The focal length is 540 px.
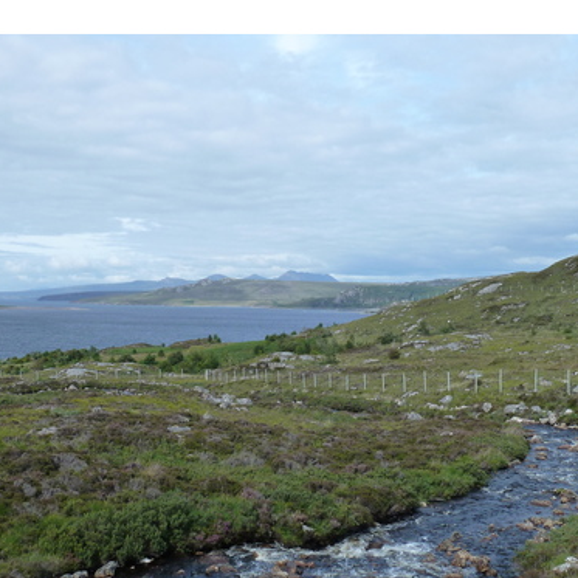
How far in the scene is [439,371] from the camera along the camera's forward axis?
2148 inches

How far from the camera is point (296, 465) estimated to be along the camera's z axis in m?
22.6

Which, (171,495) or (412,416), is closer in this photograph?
(171,495)

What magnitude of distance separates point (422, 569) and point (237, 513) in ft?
20.4

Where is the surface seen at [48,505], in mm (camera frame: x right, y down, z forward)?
(-7734, 6996, 16954)

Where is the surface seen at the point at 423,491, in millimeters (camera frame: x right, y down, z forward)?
(5425, 8178, 21059)

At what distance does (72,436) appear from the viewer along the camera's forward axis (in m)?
24.8

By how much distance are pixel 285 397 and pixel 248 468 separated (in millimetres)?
25294

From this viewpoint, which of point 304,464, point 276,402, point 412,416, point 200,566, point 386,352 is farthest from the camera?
point 386,352

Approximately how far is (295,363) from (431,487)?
57734 mm

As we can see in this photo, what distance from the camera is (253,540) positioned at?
16.7 meters

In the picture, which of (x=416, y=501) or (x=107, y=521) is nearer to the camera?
(x=107, y=521)

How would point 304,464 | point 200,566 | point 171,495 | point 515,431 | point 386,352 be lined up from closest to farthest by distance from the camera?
point 200,566, point 171,495, point 304,464, point 515,431, point 386,352

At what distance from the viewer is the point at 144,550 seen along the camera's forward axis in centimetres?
1522

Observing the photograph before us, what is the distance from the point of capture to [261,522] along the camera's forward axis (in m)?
17.2

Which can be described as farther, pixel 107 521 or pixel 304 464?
pixel 304 464

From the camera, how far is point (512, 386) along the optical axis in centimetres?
4364

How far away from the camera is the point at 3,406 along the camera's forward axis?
3470 cm

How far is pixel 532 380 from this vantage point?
147 ft

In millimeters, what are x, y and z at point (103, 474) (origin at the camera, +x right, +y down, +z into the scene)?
(-6982, 7000, 19866)

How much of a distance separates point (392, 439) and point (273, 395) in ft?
69.2

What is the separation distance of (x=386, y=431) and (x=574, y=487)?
11185mm

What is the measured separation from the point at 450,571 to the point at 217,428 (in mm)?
16468
